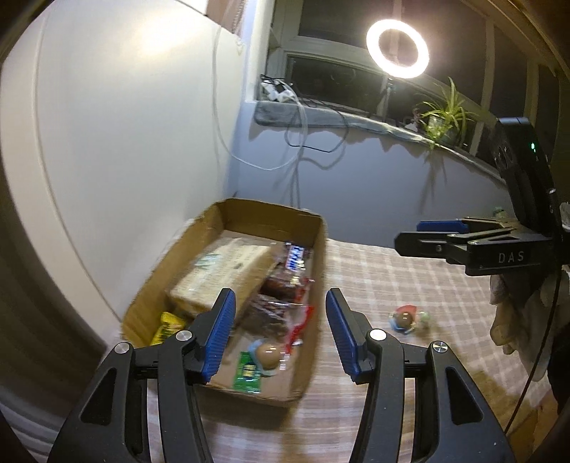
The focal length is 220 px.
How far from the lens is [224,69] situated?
1.287 ft

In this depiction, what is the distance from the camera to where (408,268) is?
0.341m

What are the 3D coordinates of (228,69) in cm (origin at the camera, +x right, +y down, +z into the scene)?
(-12.9, -41.0, 41.4)

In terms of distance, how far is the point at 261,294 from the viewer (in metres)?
0.237

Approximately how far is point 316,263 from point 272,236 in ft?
0.317

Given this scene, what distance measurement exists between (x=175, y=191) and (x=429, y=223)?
1.234ft

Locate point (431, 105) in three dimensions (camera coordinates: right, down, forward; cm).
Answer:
(62.1, -54.1, 61.9)

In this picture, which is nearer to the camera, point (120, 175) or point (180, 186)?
point (120, 175)

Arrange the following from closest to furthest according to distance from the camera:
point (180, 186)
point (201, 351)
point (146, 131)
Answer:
1. point (201, 351)
2. point (146, 131)
3. point (180, 186)

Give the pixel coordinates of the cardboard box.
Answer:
(317,271)

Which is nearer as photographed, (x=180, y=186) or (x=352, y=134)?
(x=180, y=186)

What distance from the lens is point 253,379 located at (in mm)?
171

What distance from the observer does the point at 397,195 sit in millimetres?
721

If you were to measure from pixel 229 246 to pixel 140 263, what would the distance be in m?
0.146

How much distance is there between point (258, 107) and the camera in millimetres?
594

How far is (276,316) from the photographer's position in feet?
0.673

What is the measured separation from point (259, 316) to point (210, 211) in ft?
0.587

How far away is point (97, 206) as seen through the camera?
0.167 meters
